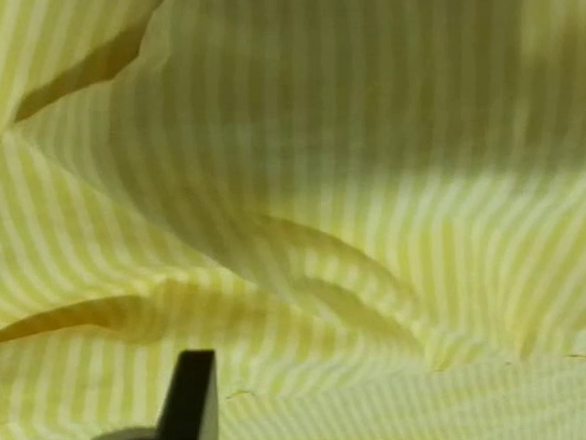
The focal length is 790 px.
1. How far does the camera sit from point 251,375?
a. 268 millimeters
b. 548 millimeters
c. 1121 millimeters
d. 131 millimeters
a. 268 millimeters
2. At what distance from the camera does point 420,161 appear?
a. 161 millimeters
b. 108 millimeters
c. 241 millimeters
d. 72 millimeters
c. 241 millimeters
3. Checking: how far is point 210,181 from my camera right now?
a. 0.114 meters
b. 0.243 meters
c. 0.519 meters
b. 0.243 meters
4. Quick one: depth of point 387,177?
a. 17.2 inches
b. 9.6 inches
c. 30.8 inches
b. 9.6 inches
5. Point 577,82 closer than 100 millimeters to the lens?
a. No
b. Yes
a. No
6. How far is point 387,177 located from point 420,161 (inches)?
0.4 inches
